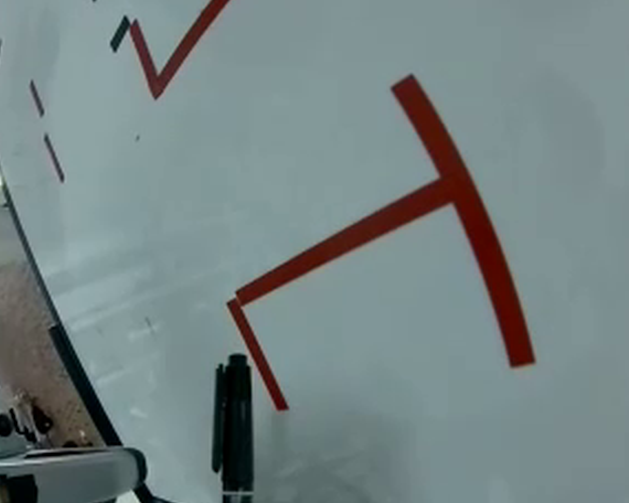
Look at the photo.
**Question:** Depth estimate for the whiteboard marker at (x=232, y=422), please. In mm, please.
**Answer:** 104

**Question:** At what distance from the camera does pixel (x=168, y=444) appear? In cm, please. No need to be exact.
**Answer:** 29

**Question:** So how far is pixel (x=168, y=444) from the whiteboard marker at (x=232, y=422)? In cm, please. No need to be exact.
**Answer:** 27

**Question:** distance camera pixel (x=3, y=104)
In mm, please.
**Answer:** 352

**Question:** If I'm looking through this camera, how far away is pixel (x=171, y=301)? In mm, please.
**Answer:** 237

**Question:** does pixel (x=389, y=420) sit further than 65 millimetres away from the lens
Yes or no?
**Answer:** yes

